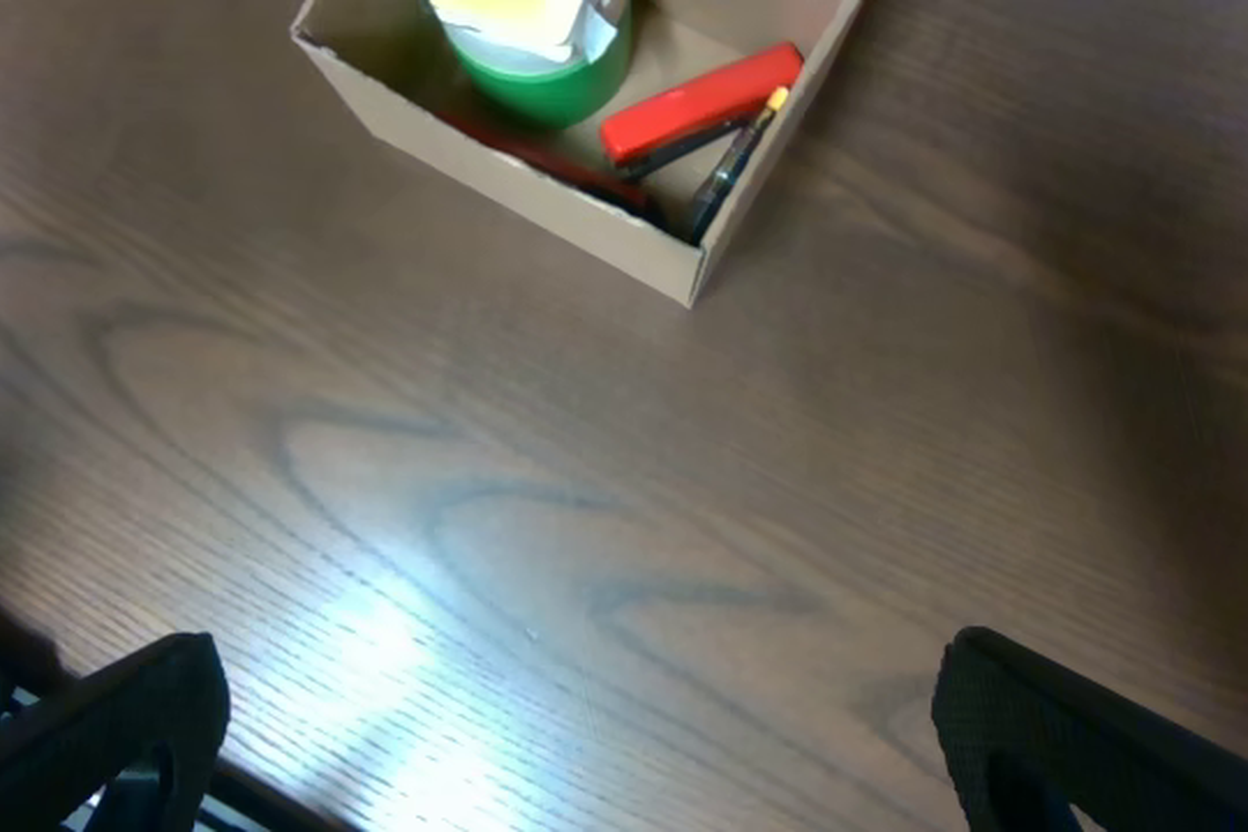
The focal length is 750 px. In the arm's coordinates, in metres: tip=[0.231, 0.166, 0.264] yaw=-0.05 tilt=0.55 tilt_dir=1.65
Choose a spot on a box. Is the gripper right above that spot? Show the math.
Box: at (375, 45)
Going straight down, the gripper lands at: (622, 548)
Offset right in the picture ~ -0.114 m
Offset up in the picture ~ 0.232 m
Picture right, in the arm's axes = (cos(yaw), sin(yaw)) = (cos(-0.05), sin(-0.05)) = (0.999, -0.050)
Picture up, in the arm's axes = (-sin(yaw), cos(yaw)) = (0.050, 0.999)
Move = offset right * picture right + offset up * picture up = -0.114 * (0.999, -0.050) + 0.232 * (0.050, 0.999) = (-0.102, 0.237) m
Target = tip + move = (0.231, 0.166) + (-0.102, 0.237) = (0.129, 0.403) m
Distance to move = sqrt((-0.102)**2 + 0.237**2) = 0.258 m
Lined up (within 0.02 m)? 0.258 >= 0.02, so no
